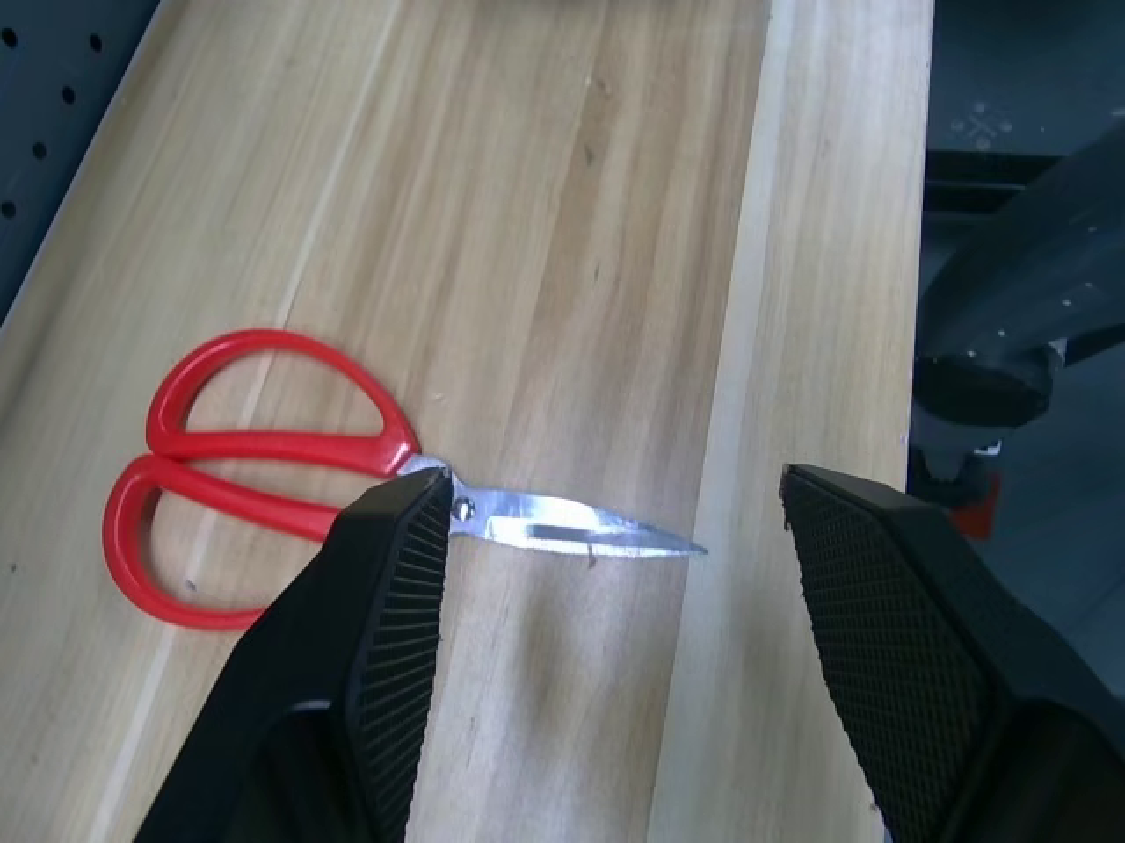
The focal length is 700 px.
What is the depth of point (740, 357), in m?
0.20
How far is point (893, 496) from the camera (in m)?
0.09
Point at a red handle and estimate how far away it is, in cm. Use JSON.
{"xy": [377, 455], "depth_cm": 19.4}
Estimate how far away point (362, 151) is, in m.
0.24
